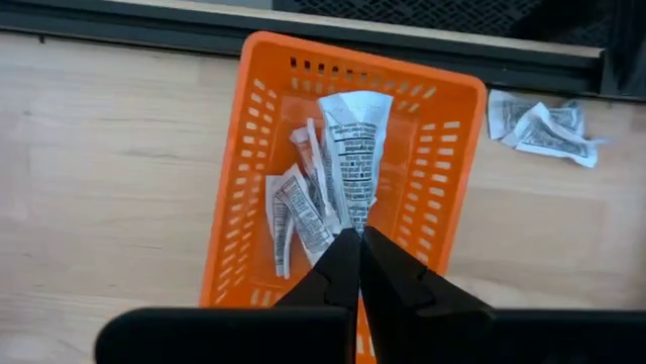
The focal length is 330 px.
which one is more distant pixel (x=286, y=232) or the orange tray at (x=237, y=216)
1) the orange tray at (x=237, y=216) 2) pixel (x=286, y=232)

2

Need to know the nearer one: pixel (x=109, y=311) or pixel (x=339, y=84).
1) pixel (x=339, y=84) 2) pixel (x=109, y=311)

1

Which one is closer up, pixel (x=64, y=276) or pixel (x=456, y=75)?
1) pixel (x=456, y=75) 2) pixel (x=64, y=276)

1

Let me know the depth of pixel (x=619, y=158).
1) 8 inches 2) 32 inches 3) 16 inches

1

Is pixel (x=343, y=286) more distant from the camera than 1.1 inches?
1) Yes 2) No

1

